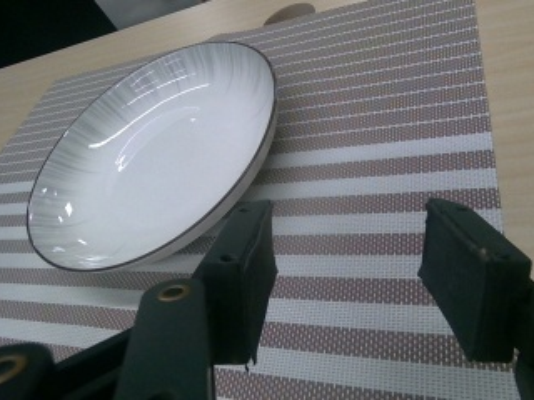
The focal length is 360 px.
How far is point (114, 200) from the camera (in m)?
0.257
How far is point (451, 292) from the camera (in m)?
0.085
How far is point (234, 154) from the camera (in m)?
0.237
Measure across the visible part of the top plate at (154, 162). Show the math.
Actual size ≈ 17.3 cm
Edge pixels: (42, 255), (269, 66)
Size in the image = √((269 − 42)² + (255 − 66)²) = 295 px
